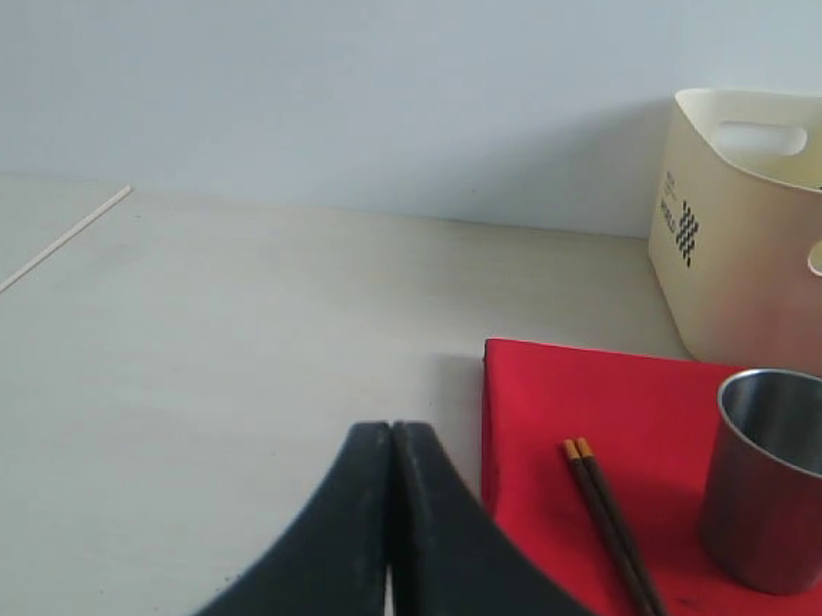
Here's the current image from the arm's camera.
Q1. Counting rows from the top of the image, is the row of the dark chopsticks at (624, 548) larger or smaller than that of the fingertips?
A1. The row number is larger for the dark chopsticks at (624, 548).

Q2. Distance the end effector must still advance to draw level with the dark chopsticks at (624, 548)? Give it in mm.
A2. Along the gripper's pointing direction, the dark chopsticks at (624, 548) lies ahead of the fingertips by 167 millimetres.

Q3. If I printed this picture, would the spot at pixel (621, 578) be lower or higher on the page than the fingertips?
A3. The spot at pixel (621, 578) is lower in the picture.

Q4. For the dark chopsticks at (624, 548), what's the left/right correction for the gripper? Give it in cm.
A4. The left/right displacement of the dark chopsticks at (624, 548) relative to the tool tip is 10.8 centimetres right.

